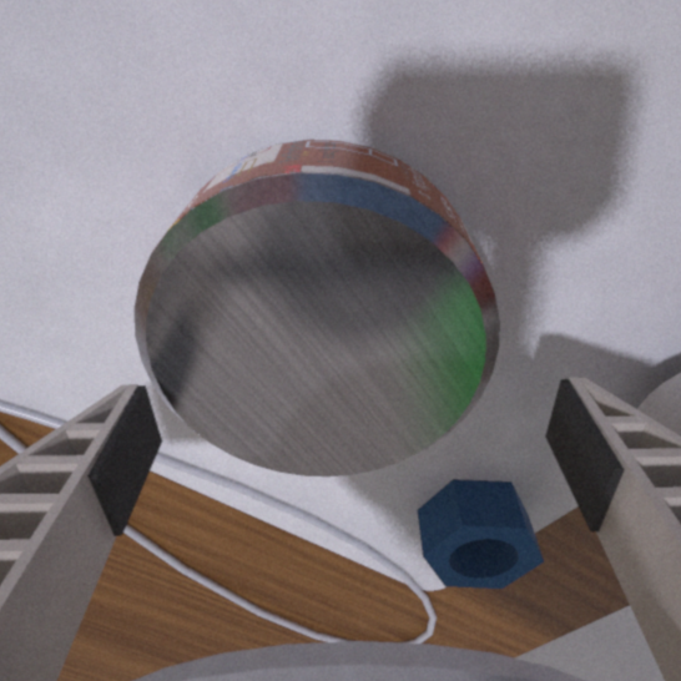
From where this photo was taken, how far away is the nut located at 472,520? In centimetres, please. 17.2
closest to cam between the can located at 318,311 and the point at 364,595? can located at 318,311
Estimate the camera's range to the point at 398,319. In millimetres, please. 107
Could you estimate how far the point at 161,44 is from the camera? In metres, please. 0.109
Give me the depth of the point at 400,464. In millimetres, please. 184
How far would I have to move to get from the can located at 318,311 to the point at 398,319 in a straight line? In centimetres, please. 1.7
